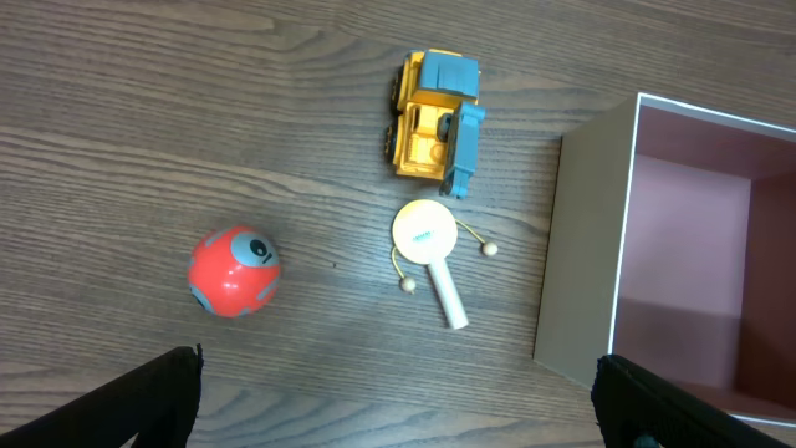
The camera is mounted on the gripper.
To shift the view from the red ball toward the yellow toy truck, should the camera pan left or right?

right

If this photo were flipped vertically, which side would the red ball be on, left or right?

left

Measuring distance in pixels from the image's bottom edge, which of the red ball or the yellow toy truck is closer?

the red ball

